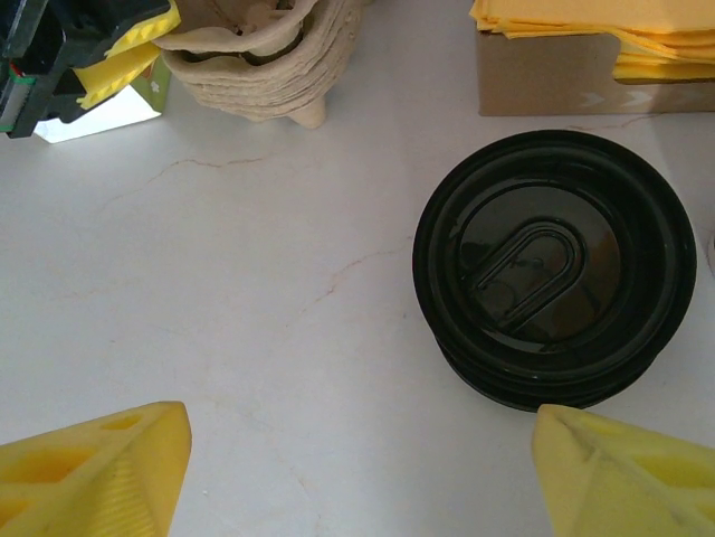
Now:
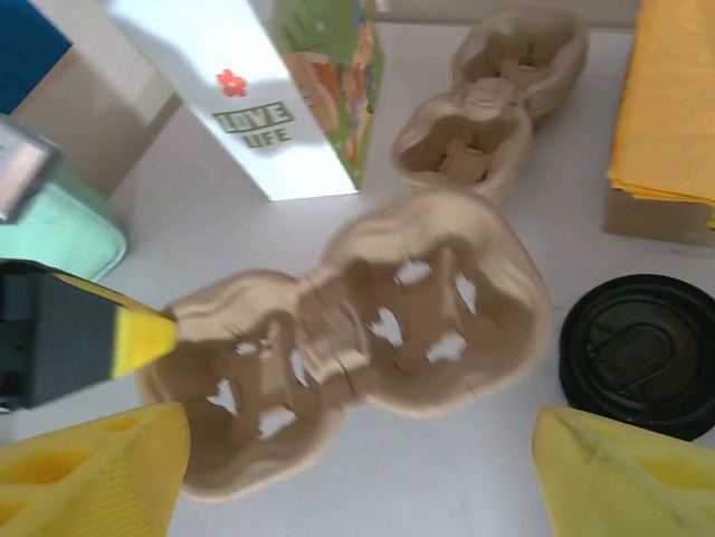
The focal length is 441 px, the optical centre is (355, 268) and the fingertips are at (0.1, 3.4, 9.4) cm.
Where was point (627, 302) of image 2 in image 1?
[511, 187]
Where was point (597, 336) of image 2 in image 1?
[472, 247]
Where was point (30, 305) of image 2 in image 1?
out of view
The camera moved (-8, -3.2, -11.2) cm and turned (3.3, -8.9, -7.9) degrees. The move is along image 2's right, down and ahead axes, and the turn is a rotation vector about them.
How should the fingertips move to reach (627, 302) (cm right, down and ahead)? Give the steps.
Same point in image 1: (511, 187)
Lens distortion: small
Corrected for the turn = (511, 187) rotated by (-3.3, 8.9, 7.9) degrees = (600, 237)
Shift in y = 237 - 302 = -65 px
Pixels from centre = 237 - 268 = -31 px
Depth = (focal length * move down - pixels from centre * move ahead) / shift = (441 * (-3.2) - (-31) * (-11.2)) / (-65) = (-1411.2 - 347.2) / (-65) = -1758.4 / (-65) = 27.1 cm
Right of the camera ~ 16.9 cm
Down from the camera ~ 2.1 cm
From the fingertips = (right, down, depth) - fingertips = (16.9, 2.1, 27.1) - (0.1, 3.4, 9.4) = (16.8, -1.3, 17.7) cm
Between the fingers? no
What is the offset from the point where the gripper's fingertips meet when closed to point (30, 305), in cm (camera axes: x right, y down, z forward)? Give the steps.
Same point in image 1: out of view, so can't triangulate
Depth by eye ~ 19.1 cm
Right of the camera ~ -14.3 cm
Down from the camera ~ 1.6 cm
From the fingertips = (right, down, depth) - fingertips = (-14.3, 1.6, 19.1) - (0.1, 3.4, 9.4) = (-14.4, -1.8, 9.7) cm
Between the fingers? no
